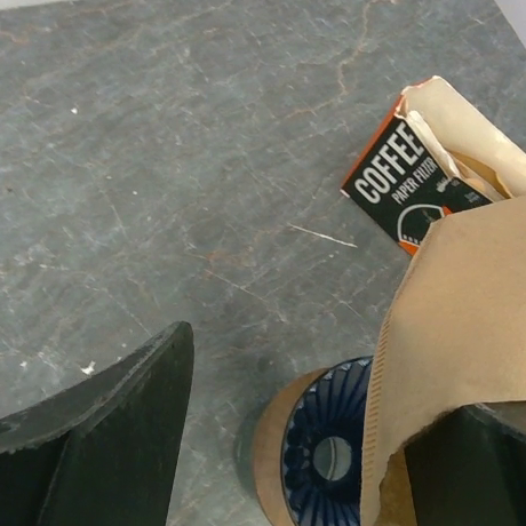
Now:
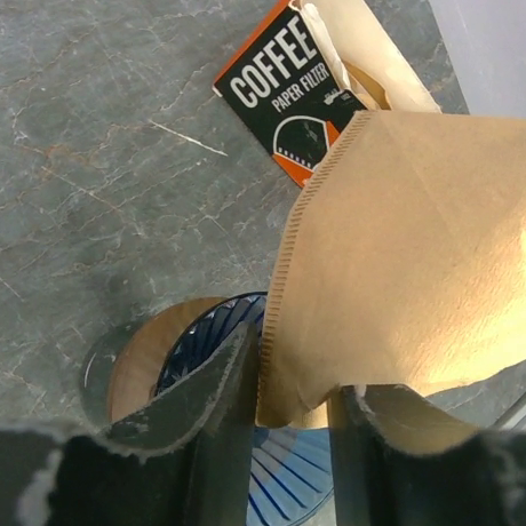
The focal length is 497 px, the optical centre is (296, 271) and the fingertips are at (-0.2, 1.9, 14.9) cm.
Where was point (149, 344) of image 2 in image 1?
[281, 406]
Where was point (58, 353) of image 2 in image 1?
[217, 425]
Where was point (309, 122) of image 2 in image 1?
[427, 209]
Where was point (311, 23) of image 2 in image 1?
[416, 126]
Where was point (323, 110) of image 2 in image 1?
[437, 197]
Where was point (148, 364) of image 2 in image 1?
[282, 422]
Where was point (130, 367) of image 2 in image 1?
[267, 426]
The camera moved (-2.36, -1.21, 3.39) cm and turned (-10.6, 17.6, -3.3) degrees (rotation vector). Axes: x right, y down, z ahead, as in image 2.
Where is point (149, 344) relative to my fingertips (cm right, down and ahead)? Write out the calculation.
Match in image 1: (281, 406)
Lens distortion: small
Corrected for the turn = (281, 406) rotated by (10.6, -17.6, 3.3) degrees = (119, 310)
Disparity in y = 310 - 344 = -34 px
Pixels from centre = 310 - 271 = 39 px
Depth = (focal length * move down - pixels from centre * move ahead) / disparity = (497 * (-1.21) - 39 * 3.39) / (-34) = (-601.37 - 132.21) / (-34) = -733.58 / (-34) = 21.6 cm
Right of the camera = (x - centre x) * depth / focal length = (149 - 296) * 21.6 / 497 = -6.4 cm
Down from the camera = (y - centre y) * depth / focal length = (344 - 271) * 21.6 / 497 = 3.2 cm
From the fingertips = (right, down, depth) - fingertips = (-6.4, 3.2, 21.6) - (-0.2, 1.9, 14.9) = (-6.2, 1.3, 6.7) cm
Would closing now pinch that exact spot? no
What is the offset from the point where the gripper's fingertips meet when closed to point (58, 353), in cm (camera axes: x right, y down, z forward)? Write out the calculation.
Match in image 1: (217, 425)
Lens distortion: small
Corrected for the turn = (217, 425) rotated by (10.6, -17.6, 3.3) degrees = (46, 329)
Disparity in y = 329 - 353 = -24 px
Pixels from centre = 329 - 271 = 58 px
Depth = (focal length * move down - pixels from centre * move ahead) / disparity = (497 * (-1.21) - 58 * 3.39) / (-24) = (-601.37 - 196.62) / (-24) = -797.99 / (-24) = 33.2 cm
Right of the camera ≈ -16.0 cm
Down from the camera ≈ 5.6 cm
From the fingertips = (right, down, depth) - fingertips = (-16.0, 5.6, 33.2) - (-0.2, 1.9, 14.9) = (-15.8, 3.7, 18.3) cm
Would closing now pinch that exact spot? no
